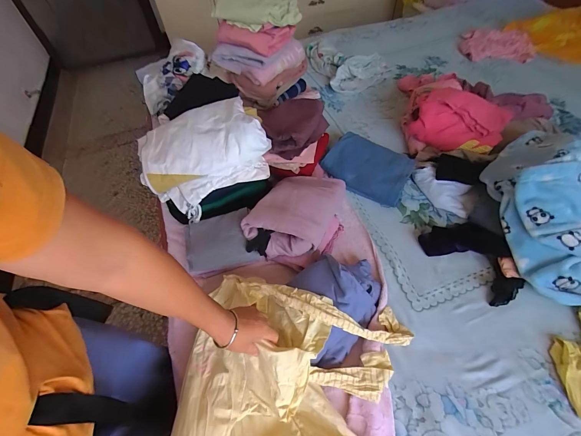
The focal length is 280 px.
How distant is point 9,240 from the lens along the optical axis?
21.5 cm

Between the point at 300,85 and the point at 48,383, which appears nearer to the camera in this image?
the point at 48,383

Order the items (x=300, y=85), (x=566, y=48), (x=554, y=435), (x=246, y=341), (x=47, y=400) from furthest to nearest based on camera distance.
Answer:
(x=566, y=48) > (x=300, y=85) > (x=554, y=435) > (x=246, y=341) > (x=47, y=400)

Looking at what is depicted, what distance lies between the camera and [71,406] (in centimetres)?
33.8

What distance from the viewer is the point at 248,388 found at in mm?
544

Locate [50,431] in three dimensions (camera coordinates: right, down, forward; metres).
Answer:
(-0.260, 0.232, 0.307)

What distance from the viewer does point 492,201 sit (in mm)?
794

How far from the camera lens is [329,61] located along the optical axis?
4.635 ft

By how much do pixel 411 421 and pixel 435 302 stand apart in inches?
10.33

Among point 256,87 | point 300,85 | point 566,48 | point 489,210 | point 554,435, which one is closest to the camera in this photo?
point 554,435

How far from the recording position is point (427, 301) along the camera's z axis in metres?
0.694

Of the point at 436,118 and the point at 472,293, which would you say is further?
the point at 436,118

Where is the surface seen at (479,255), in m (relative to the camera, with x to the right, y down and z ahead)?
(0.502, 0.098, 0.754)

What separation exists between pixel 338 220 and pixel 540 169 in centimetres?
48.9

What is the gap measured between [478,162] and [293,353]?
78.1cm

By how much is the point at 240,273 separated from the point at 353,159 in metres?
0.496

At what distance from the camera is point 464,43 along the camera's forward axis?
1.416 meters

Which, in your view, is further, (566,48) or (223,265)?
(566,48)

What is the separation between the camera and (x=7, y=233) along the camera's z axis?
0.211 meters

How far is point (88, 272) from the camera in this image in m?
0.285

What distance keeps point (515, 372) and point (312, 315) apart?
17.93 inches

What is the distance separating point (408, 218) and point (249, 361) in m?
0.595

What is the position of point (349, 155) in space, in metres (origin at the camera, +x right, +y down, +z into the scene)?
(0.189, -0.202, 0.918)
